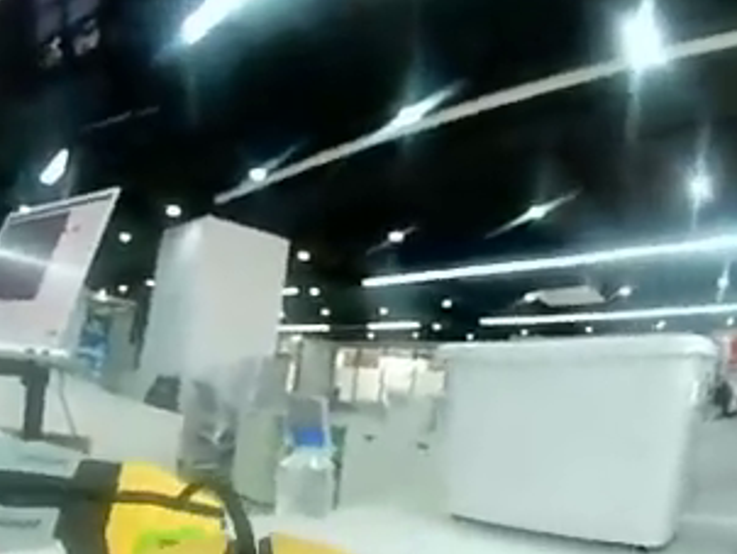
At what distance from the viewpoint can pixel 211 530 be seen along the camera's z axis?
0.19 m

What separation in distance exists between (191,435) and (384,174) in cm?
282.4

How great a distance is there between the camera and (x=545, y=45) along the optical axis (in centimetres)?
269.6

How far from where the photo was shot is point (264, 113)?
363.5 cm

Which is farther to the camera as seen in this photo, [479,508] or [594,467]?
[479,508]

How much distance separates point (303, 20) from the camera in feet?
9.07

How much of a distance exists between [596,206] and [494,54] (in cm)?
206.7

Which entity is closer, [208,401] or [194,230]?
[208,401]

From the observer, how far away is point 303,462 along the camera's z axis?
19.96 inches

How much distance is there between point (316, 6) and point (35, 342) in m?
2.64

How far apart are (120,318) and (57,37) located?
4.85 meters

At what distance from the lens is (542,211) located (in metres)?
4.59

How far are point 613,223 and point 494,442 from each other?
4434mm

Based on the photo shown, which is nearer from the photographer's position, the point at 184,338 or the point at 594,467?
the point at 594,467

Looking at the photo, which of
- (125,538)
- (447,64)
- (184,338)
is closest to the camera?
(125,538)

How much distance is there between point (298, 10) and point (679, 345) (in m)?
2.78

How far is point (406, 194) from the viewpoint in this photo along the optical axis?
15.444 feet

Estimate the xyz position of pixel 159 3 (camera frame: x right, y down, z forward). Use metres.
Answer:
(-0.272, -0.386, 0.603)

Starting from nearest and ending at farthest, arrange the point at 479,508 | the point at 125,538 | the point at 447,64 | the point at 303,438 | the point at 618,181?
the point at 125,538
the point at 303,438
the point at 479,508
the point at 447,64
the point at 618,181

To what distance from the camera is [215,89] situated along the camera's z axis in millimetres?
3374

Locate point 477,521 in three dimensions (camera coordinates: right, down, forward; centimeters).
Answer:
(18.7, 38.3, 75.0)

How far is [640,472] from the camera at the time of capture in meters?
0.56

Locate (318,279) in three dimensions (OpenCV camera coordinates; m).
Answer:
(-0.546, 0.026, 5.662)
